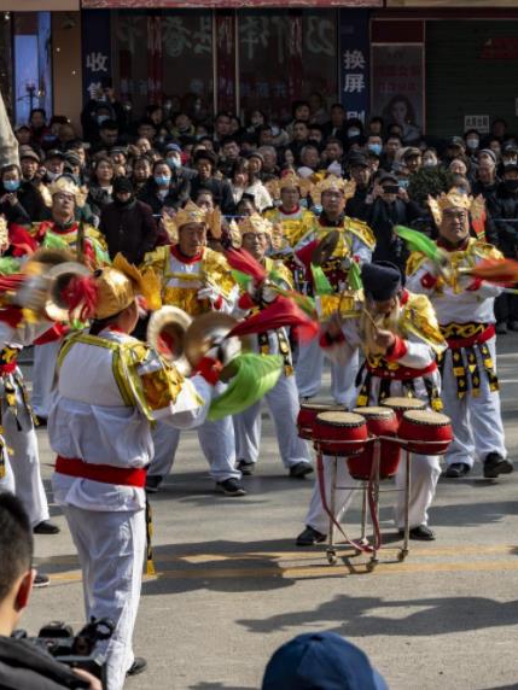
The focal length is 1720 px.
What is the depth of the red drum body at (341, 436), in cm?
857.0
